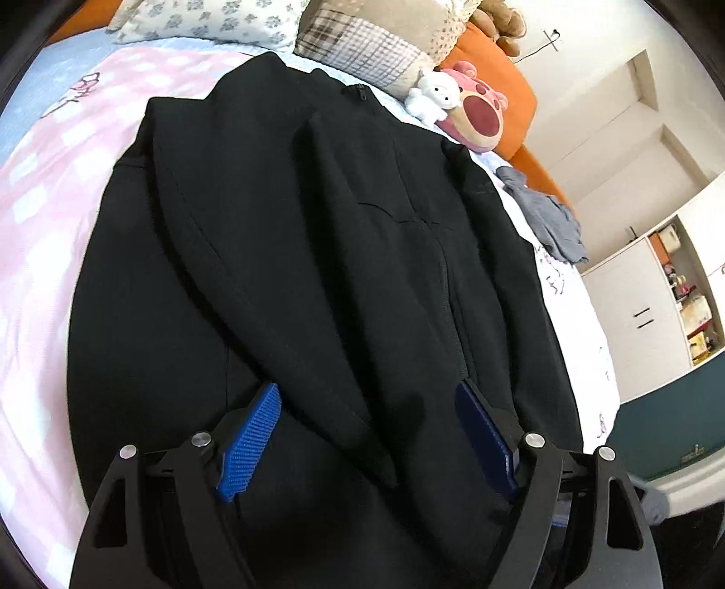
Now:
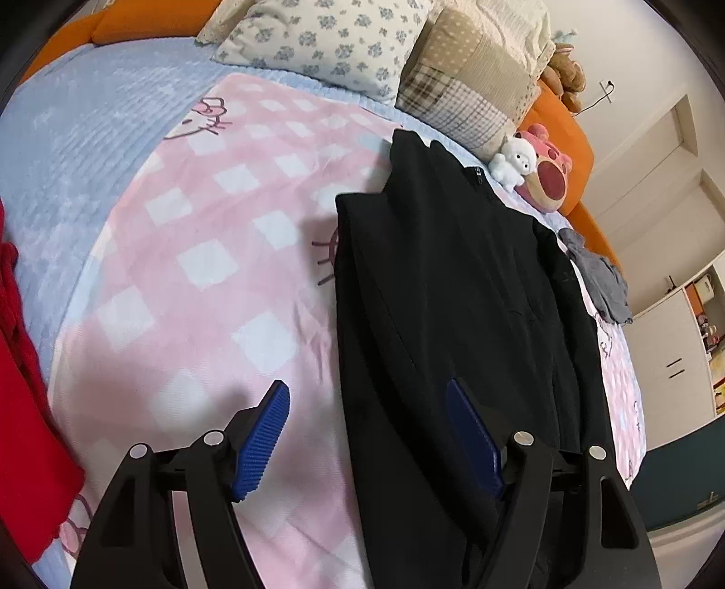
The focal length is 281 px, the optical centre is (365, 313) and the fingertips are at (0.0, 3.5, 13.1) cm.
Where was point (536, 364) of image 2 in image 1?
[409, 266]
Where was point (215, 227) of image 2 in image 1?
[45, 173]
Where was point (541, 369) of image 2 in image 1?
[420, 275]
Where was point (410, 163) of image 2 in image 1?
[251, 74]
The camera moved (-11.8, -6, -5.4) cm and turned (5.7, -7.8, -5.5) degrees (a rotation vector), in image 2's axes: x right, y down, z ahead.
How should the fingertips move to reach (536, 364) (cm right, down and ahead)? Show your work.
In image 1: (409, 266)
Lens distortion: too large to triangulate
Estimated depth ≈ 24.9 cm
Right of the camera ≈ 17.7 cm
Down from the camera ≈ 5.3 cm
Offset = (right, down, depth) − fingertips = (17.7, 5.3, 24.9) − (0.0, 3.5, 13.1) = (17.7, 1.8, 11.8) cm
Would the fingertips close on that exact spot? no
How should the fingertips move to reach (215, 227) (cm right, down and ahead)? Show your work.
In image 1: (45, 173)
Lens distortion: too large to triangulate
Estimated depth ≈ 17.4 cm
Right of the camera ≈ -10.8 cm
Down from the camera ≈ -6.2 cm
Offset = (right, down, depth) − fingertips = (-10.8, -6.2, 17.4) − (0.0, 3.5, 13.1) = (-10.8, -9.7, 4.3) cm
Would the fingertips close on that exact spot? no
